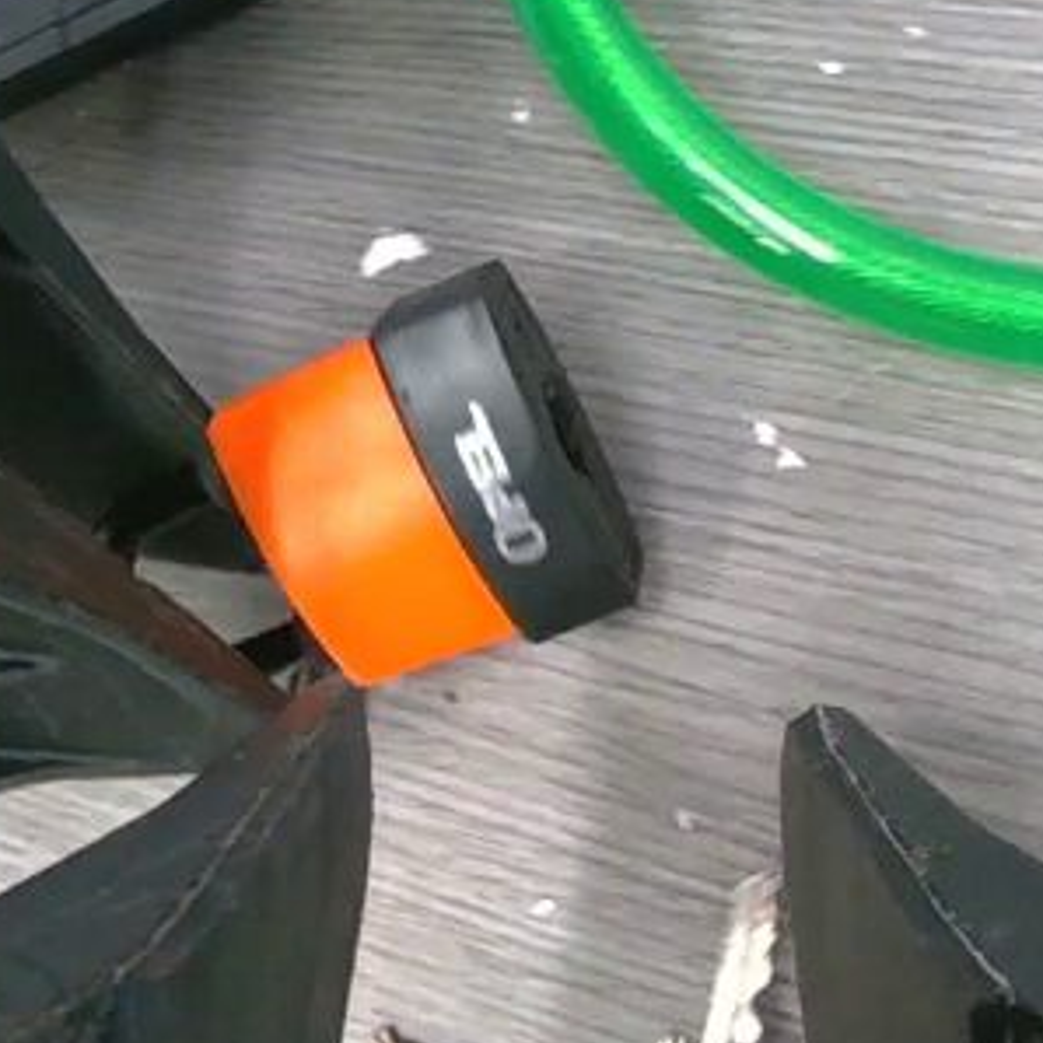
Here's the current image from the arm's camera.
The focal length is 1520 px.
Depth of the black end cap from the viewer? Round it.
18 centimeters
